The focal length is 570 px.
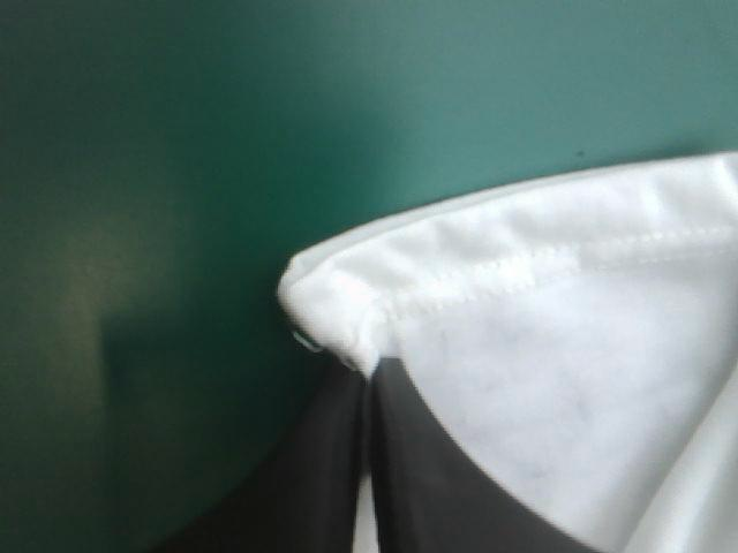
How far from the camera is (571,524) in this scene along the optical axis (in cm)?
13.0

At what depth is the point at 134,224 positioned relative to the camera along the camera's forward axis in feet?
0.347

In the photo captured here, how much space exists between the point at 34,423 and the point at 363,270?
0.071 meters

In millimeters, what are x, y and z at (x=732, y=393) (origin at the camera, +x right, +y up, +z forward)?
(84, -33, 132)

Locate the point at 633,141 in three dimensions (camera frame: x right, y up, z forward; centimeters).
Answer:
(5.2, 2.1, 11.1)

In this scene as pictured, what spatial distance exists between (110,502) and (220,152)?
7.5 centimetres

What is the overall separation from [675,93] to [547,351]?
0.057 meters

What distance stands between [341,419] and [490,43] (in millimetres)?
70

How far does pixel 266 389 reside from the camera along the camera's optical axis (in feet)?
0.378

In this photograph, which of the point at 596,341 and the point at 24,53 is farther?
the point at 596,341

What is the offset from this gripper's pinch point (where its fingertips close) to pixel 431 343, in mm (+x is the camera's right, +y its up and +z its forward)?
(13, 11, 0)

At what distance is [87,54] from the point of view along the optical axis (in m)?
0.099

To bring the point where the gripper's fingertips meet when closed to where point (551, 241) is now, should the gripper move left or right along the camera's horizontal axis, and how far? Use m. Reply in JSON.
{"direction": "right", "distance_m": 0.038}

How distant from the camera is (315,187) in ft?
0.350

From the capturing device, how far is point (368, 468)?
111 mm

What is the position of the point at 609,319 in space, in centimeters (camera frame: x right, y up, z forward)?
(5.4, -1.6, 12.7)

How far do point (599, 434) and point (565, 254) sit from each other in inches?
1.68

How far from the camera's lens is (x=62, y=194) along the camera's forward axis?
10.4 centimetres

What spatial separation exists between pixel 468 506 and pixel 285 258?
0.189 ft

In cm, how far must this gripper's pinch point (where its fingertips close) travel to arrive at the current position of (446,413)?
1.6

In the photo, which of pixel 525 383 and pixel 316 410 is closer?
pixel 316 410

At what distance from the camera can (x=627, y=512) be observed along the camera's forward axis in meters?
0.133

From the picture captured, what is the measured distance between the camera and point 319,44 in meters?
0.101
